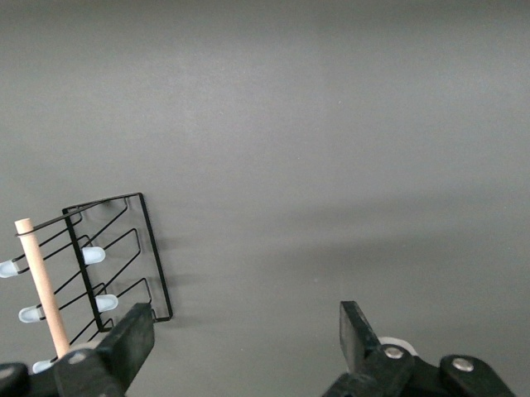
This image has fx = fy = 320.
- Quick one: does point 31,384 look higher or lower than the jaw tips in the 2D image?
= lower
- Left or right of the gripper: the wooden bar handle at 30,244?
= left
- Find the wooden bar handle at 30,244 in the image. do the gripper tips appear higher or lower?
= lower
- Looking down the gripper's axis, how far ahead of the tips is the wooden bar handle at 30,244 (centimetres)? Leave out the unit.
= 12.3
